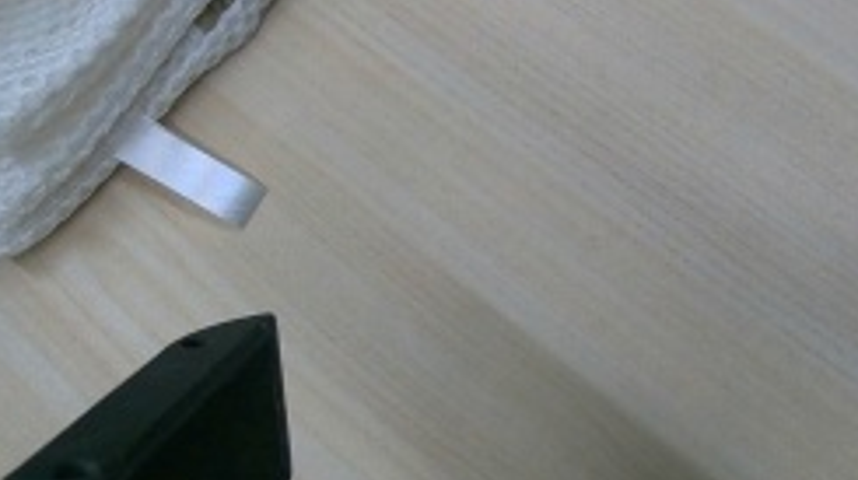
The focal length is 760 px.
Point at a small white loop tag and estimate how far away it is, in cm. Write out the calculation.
Location: (190, 176)
Edges: (120, 129), (249, 208)
Size in pixels = sqrt((249 - 120)^2 + (208 - 129)^2) = 151 px
Actual size ≈ 3.4 cm
Depth = focal length * actual size / size in pixels = 760 * 3.4 / 151 = 17.1 cm
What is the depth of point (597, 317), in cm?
15.4
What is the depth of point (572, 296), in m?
0.155
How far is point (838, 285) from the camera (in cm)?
15.0
